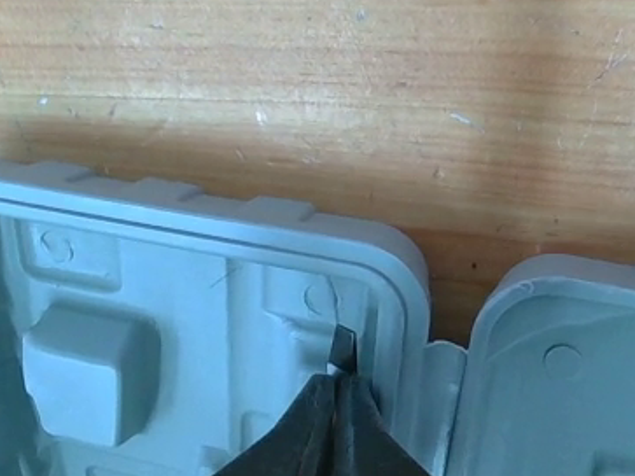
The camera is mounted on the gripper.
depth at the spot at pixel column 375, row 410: 12.1 cm
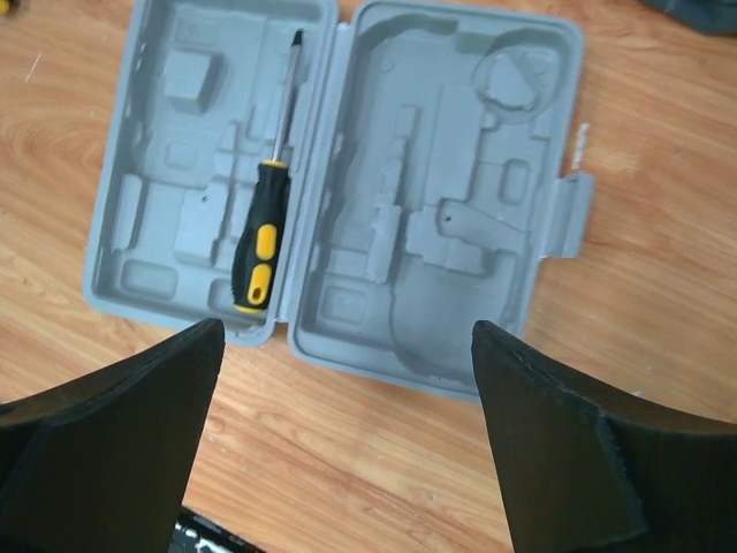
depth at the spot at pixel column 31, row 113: 29.1 cm
